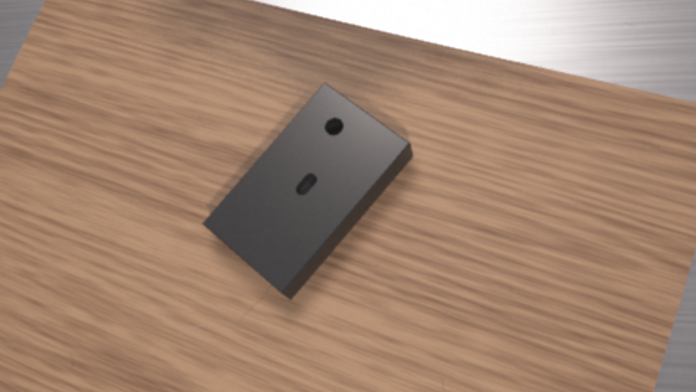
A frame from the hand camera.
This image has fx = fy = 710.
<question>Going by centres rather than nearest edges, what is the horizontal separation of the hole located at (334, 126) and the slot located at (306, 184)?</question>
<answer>2 centimeters</answer>
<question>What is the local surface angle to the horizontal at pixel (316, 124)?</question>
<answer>1 deg</answer>
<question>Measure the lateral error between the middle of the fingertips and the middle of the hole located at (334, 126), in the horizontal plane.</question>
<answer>11 centimeters</answer>
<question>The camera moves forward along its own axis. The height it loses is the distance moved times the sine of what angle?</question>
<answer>69 deg</answer>
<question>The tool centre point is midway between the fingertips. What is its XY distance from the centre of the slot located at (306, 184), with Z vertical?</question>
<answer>9 centimeters</answer>
